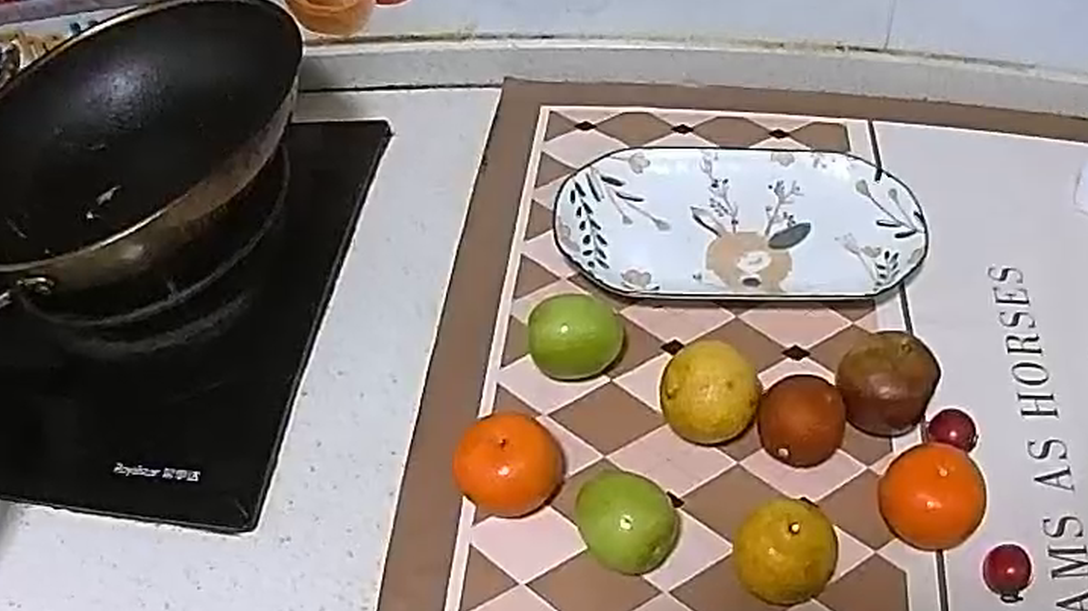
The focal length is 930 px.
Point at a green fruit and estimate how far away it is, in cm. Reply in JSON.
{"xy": [575, 338], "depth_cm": 58.7}
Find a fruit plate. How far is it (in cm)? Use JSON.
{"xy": [642, 222], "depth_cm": 69.4}
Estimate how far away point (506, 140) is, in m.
0.768
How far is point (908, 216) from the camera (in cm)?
67.7
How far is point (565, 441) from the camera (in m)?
0.585
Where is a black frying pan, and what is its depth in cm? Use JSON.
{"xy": [120, 146], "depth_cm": 67.5}
